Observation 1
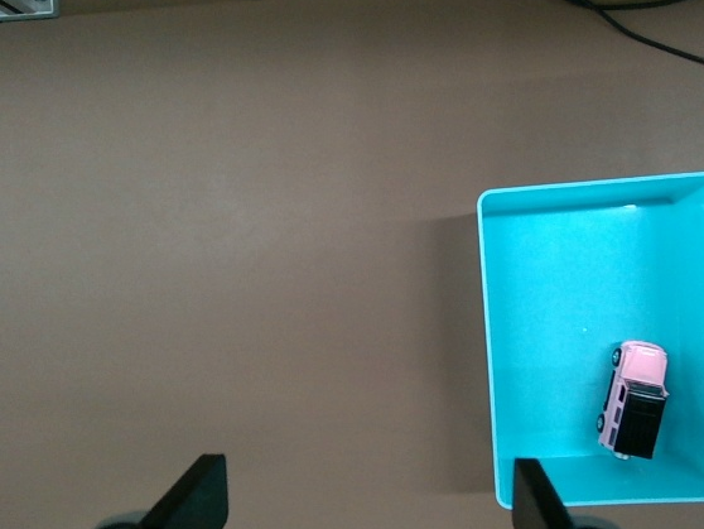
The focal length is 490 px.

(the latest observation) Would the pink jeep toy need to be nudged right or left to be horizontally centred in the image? left
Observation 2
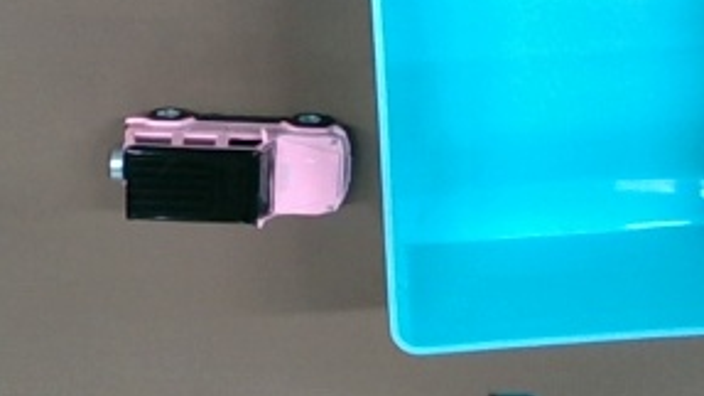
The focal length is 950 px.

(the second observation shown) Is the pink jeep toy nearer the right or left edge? left
